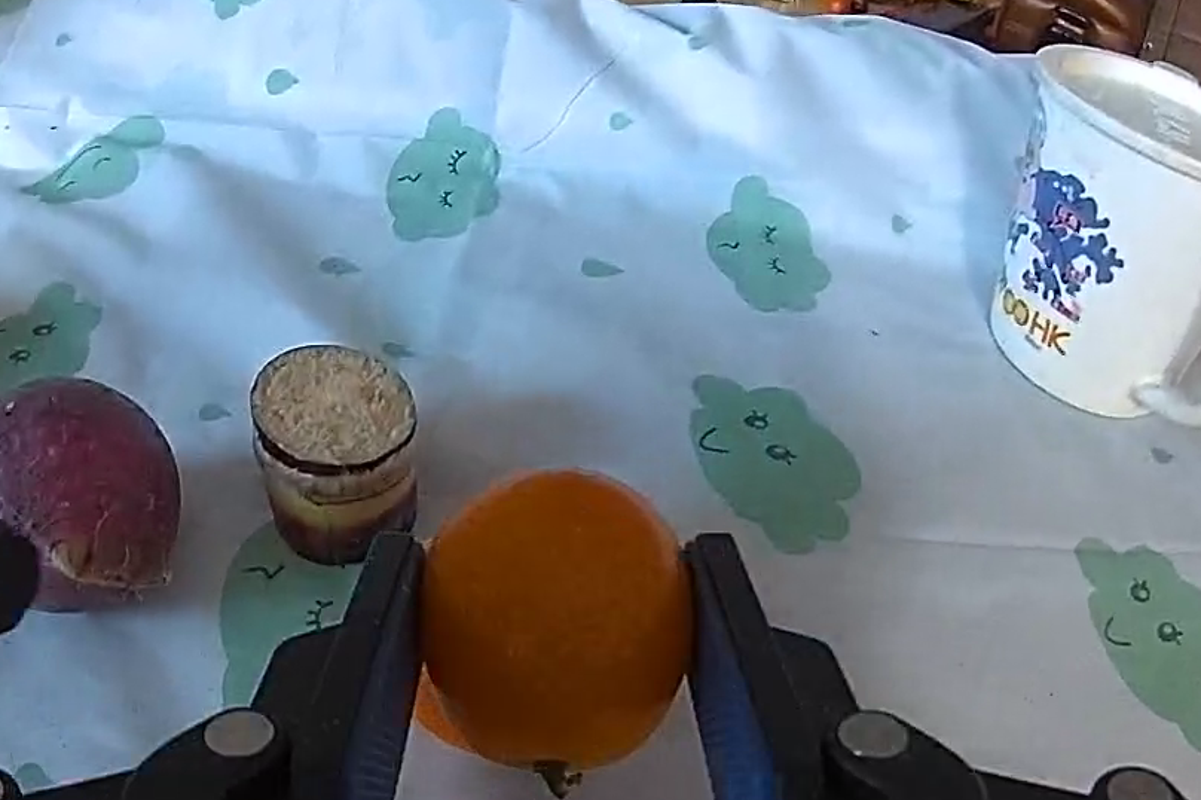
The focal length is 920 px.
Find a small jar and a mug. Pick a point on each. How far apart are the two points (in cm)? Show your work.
Small jar: at (332, 411), depth ≈ 19.0 cm
Mug: at (1149, 202), depth ≈ 21.1 cm
Offset in the image plane ≈ 21.8 cm
Depth offset = 21.1 − 19.0 = 2.1 cm
Distance = √(offset in the image plane² + depth offset²) = √(21.8² + 2.1²) = 21.9 cm
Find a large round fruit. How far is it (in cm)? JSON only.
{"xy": [69, 464], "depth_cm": 15.6}
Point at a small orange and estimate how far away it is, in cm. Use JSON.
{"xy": [555, 604], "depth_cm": 10.3}
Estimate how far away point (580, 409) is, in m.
0.240
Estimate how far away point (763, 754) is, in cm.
7.5
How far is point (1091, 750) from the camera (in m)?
0.159
